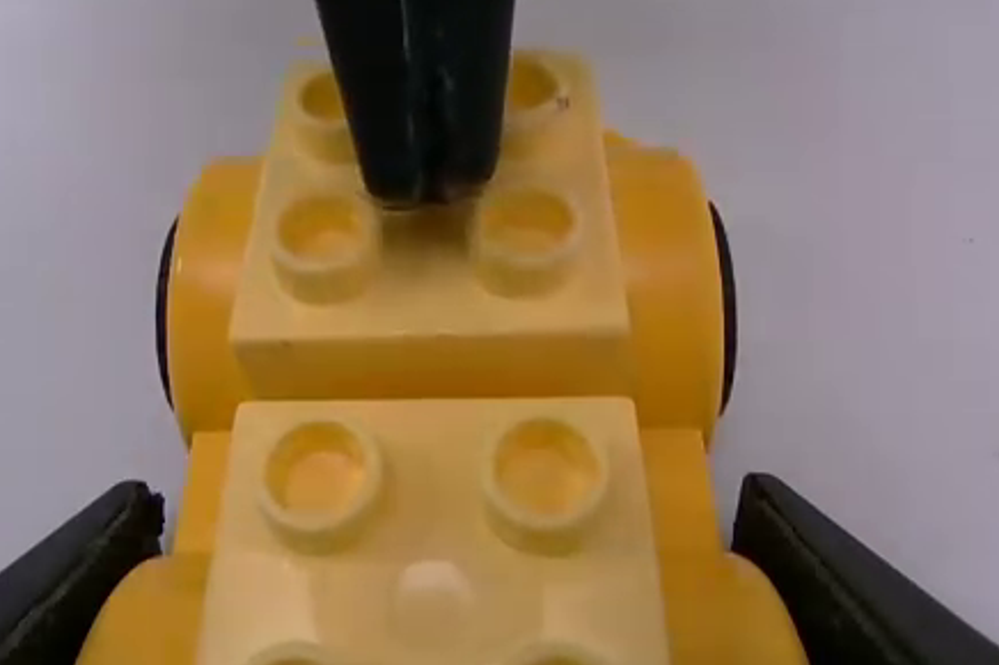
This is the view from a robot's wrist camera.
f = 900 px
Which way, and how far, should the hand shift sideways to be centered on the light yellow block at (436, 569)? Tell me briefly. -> My estimate is 0.001 m to the left.
